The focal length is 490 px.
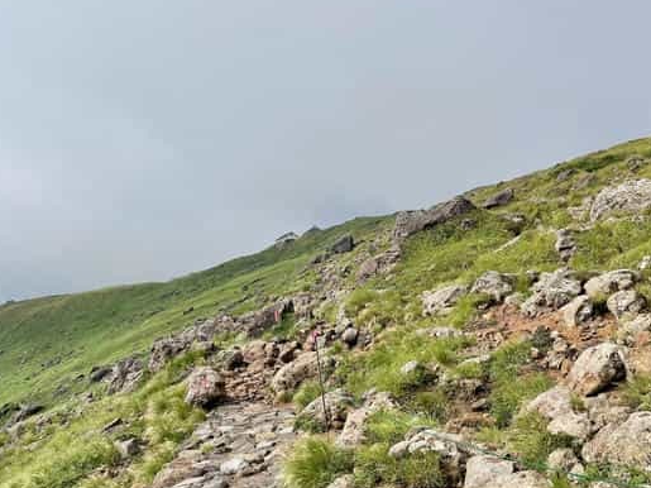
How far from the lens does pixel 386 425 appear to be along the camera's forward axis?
30.9 ft

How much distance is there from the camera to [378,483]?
26.3 feet

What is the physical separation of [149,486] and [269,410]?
540 centimetres

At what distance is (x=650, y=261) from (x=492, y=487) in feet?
32.1

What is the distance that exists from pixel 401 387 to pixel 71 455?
9925 mm

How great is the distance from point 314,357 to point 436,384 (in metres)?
7.34

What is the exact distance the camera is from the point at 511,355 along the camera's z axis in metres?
11.3

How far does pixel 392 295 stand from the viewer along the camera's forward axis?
836 inches

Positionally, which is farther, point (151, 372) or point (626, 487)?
point (151, 372)

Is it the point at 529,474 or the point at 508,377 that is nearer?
the point at 529,474

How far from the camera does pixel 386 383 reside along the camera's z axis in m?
12.1

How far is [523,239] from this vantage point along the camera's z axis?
21.5 m

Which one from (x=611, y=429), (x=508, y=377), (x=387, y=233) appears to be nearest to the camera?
(x=611, y=429)

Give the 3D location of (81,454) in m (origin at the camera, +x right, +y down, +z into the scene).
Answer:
(-6.95, 6.04, 14.25)

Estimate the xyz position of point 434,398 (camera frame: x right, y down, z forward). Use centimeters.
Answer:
(241, 343, 1061)

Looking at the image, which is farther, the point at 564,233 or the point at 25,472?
the point at 564,233

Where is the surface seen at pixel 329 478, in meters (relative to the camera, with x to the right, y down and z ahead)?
(0.08, 4.22, 8.70)

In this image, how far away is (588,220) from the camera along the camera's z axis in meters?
22.2

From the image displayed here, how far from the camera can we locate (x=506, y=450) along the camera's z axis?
7774mm

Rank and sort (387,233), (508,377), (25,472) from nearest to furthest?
(508,377)
(25,472)
(387,233)

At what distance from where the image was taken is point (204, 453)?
12786mm

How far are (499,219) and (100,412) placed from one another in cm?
2388

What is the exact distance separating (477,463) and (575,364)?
3288mm
